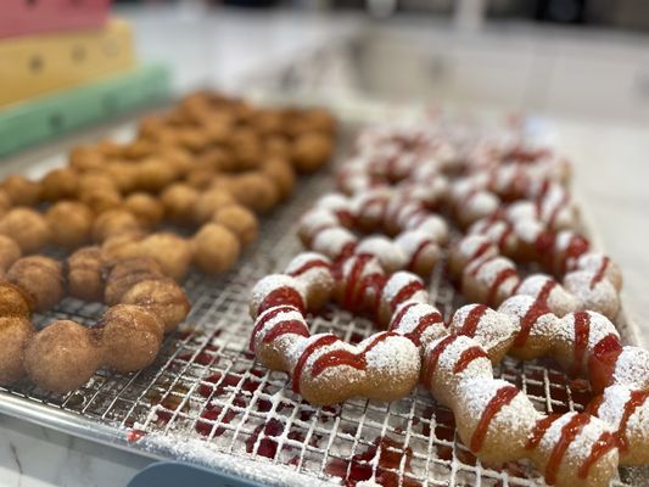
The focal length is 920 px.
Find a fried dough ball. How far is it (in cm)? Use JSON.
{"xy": [61, 357], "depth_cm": 36.8}
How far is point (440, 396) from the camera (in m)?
0.38
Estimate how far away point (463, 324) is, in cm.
39.6
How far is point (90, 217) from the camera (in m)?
0.49
